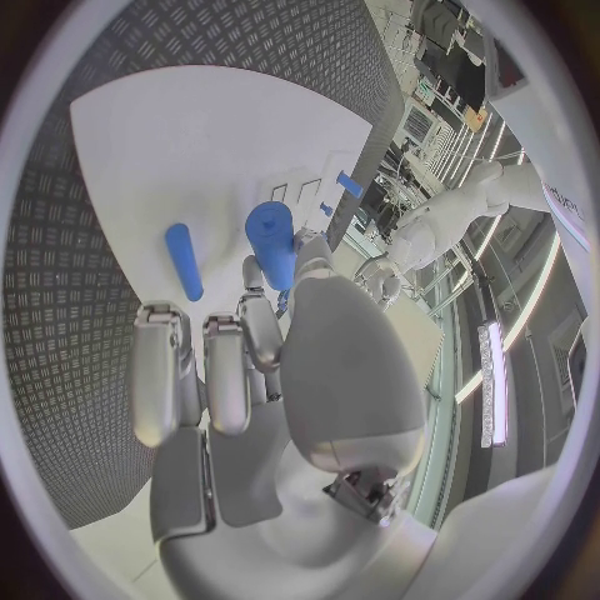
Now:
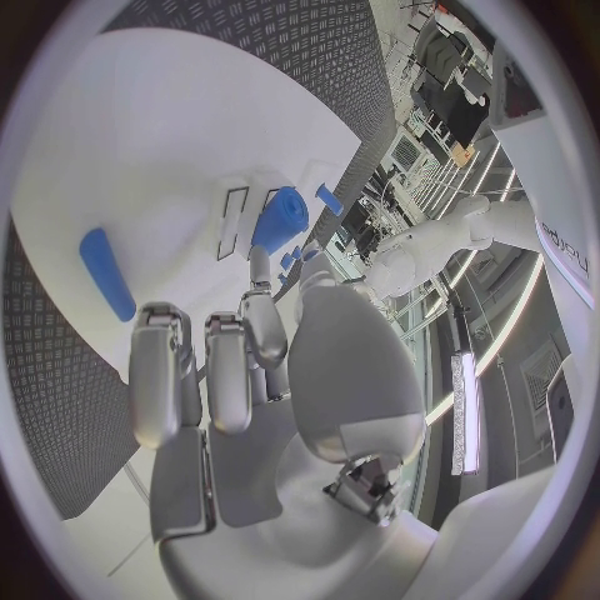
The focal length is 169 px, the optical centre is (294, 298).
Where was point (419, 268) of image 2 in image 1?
[439, 239]
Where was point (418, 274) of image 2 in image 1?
[438, 246]
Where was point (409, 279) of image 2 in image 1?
[429, 251]
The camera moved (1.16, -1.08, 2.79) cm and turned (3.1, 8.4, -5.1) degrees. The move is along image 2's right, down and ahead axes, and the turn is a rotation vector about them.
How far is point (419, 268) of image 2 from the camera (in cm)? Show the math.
Match in image 1: (439, 239)
Lens distortion: too large to triangulate
Estimated depth ≈ 32.3 cm
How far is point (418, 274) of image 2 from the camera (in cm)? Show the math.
Match in image 1: (438, 246)
Lens distortion: too large to triangulate
Estimated depth ≈ 32.8 cm
